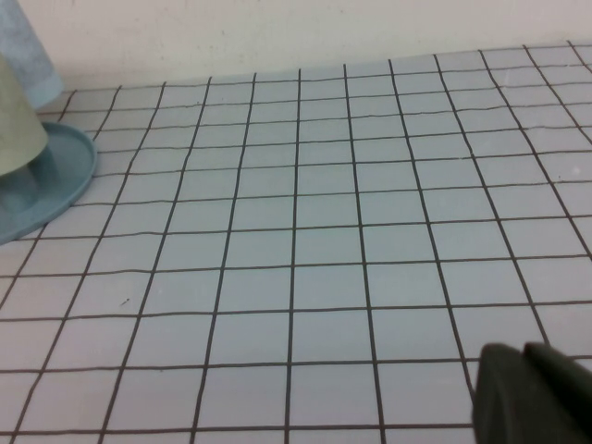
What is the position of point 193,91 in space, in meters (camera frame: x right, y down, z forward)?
(-0.088, -0.128, 0.519)

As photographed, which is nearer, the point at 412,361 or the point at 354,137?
the point at 412,361

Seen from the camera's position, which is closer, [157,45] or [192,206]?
[192,206]

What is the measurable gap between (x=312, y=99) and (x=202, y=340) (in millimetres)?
267

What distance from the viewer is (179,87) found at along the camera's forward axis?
0.525 meters

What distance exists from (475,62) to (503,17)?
0.155ft

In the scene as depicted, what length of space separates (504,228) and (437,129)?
0.401ft

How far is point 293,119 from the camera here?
474 millimetres

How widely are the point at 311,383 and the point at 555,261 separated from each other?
6.65 inches

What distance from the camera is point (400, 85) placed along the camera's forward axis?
1.665 ft

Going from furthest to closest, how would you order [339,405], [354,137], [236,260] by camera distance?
[354,137]
[236,260]
[339,405]

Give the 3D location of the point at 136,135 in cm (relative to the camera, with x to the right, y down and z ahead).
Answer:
(-12.6, -7.8, 46.7)

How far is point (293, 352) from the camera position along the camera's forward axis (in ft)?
0.982

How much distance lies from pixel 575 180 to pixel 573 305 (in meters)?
0.119

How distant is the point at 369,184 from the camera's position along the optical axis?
1.325 feet

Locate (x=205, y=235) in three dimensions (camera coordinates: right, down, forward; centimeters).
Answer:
(-5.5, 0.4, 37.3)

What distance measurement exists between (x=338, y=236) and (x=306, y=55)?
23.7cm

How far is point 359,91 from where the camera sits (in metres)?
0.504

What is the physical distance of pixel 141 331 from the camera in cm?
31.7

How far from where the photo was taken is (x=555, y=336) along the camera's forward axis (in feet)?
0.982

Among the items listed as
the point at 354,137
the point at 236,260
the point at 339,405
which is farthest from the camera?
the point at 354,137

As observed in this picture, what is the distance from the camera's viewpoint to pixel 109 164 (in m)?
0.439

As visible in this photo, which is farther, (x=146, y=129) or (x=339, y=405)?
(x=146, y=129)
